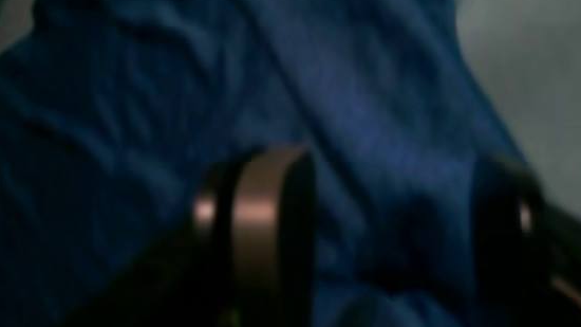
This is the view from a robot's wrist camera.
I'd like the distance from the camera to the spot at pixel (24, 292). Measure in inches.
From the lens, the spot at pixel (24, 292) is about 19.8 inches away.
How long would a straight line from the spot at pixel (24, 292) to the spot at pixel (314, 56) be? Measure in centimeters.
The actual distance between the spot at pixel (24, 292) and the spot at pixel (314, 56) is close to 38.3 centimeters.
